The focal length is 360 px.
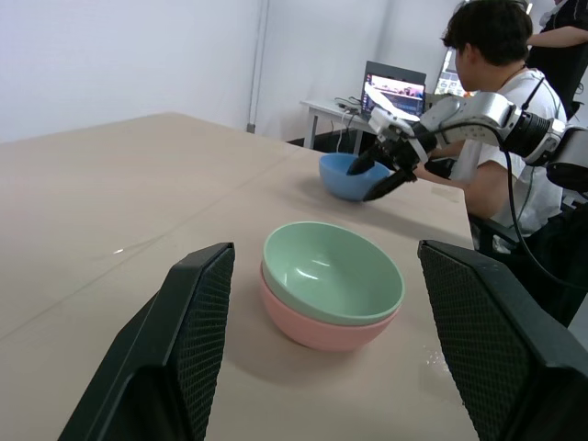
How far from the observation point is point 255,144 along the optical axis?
821 mm

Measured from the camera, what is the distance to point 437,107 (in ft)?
1.695

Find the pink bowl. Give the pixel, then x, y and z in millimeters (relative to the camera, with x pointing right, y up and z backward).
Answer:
(311,326), at (14, -82, -283)

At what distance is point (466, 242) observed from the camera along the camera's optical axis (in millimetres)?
559

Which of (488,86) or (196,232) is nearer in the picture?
(196,232)

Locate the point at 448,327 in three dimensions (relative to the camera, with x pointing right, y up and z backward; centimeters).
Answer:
(3.7, -2.5, -8.6)

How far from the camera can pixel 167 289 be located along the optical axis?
7.2 cm

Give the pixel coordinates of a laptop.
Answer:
[394, 91]

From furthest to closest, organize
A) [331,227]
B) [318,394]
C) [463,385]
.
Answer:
[331,227] → [318,394] → [463,385]

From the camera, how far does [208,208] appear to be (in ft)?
1.670

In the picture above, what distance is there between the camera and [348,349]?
0.972 feet

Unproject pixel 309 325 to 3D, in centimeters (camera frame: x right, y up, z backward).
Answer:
(1.2, -8.2, -28.4)

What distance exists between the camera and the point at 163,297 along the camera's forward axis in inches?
2.76

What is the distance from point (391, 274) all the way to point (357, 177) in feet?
0.885

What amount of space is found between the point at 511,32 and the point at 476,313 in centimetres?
107.5

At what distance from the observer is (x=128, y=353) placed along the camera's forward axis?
6.0 centimetres

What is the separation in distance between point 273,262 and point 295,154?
49.0 cm

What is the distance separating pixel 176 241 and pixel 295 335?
0.200 m

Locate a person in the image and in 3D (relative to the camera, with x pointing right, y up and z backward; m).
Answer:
[496,84], at (0.531, 0.363, -0.942)

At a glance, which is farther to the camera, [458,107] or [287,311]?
[458,107]
